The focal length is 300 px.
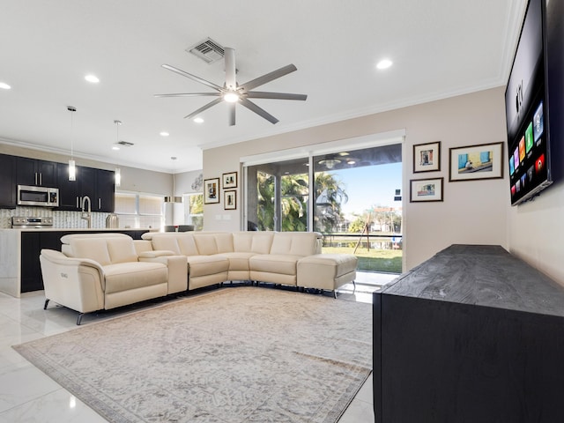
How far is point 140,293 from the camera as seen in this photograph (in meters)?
3.35

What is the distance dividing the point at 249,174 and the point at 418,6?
14.1ft

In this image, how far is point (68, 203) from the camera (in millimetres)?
6656

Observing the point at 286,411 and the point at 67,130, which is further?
the point at 67,130

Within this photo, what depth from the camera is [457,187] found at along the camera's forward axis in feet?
12.7

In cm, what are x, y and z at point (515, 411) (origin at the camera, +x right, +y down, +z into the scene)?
(52, 45, 66)

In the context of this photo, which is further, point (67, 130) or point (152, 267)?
point (67, 130)

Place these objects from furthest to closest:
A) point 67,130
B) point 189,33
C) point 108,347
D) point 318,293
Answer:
point 67,130 > point 318,293 > point 189,33 > point 108,347

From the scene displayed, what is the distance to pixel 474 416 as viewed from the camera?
0.70 m

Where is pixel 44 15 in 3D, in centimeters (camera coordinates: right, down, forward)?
(-201, -166, 251)

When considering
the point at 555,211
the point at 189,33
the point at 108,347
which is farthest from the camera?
the point at 189,33

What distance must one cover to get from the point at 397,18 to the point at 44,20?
3.06 meters

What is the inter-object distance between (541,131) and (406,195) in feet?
9.96

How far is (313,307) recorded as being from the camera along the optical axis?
3.45 m

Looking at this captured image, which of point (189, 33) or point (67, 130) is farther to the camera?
point (67, 130)

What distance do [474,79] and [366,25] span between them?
1.89m

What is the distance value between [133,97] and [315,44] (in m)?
2.67

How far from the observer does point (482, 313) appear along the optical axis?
72cm

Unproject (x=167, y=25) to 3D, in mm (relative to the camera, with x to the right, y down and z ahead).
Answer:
(-1016, -1660, 2645)

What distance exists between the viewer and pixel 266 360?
208cm

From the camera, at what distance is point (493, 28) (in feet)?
8.87

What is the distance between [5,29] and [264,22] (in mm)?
2340

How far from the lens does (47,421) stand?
146cm
